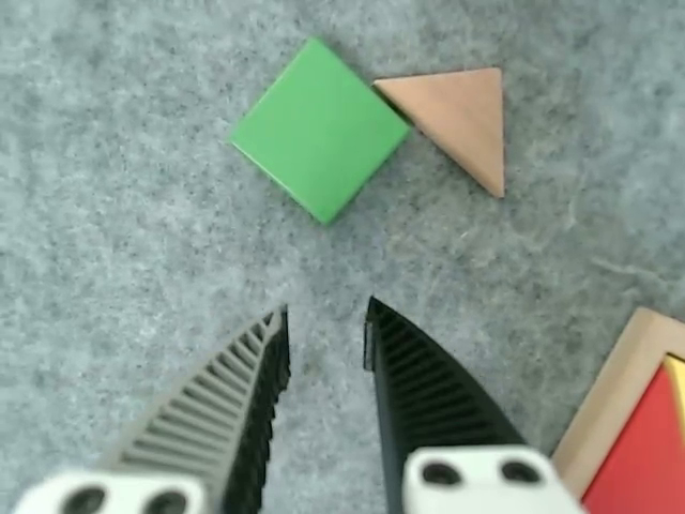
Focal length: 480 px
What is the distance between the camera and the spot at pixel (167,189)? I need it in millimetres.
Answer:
~137 millimetres
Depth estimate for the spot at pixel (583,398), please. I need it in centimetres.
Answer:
~15.8 centimetres
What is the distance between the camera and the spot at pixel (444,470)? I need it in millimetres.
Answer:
~74 millimetres
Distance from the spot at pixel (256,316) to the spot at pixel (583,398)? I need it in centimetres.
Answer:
~10.9 centimetres
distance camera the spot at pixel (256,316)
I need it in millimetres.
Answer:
~145 millimetres
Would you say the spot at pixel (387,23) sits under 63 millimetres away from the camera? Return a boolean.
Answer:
false
